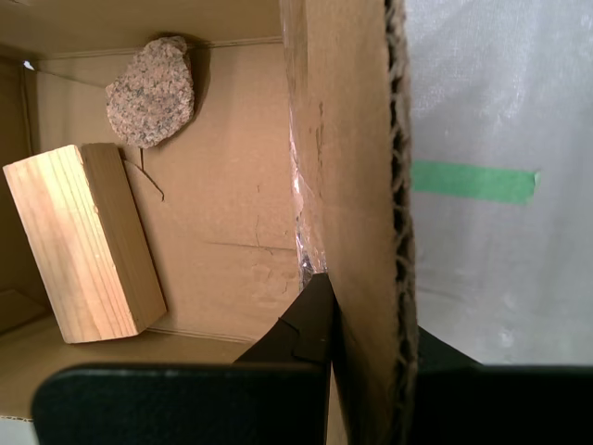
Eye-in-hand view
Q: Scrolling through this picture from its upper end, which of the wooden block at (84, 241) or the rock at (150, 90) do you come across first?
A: the rock
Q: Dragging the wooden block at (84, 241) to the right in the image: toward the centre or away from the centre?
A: toward the centre
